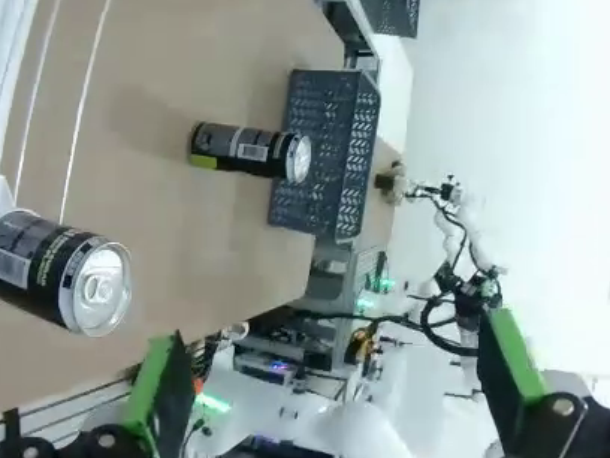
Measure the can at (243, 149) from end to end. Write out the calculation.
True size ~ 14.9 cm
Edge pixels: (190, 140), (311, 161)
Apparent size = sqrt((311 - 190)**2 + (161 - 140)**2) = 123 px
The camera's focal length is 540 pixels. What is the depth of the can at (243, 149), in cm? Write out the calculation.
Distance = focal length * true size / apparent size = 540 * 14.9 / 123 = 65.4 cm
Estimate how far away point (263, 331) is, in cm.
302.1
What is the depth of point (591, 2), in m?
4.223
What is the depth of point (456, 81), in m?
4.607
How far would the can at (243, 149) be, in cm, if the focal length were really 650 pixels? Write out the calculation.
Distance = focal length * true size / apparent size = 650 * 14.9 / 123 = 78.7 cm
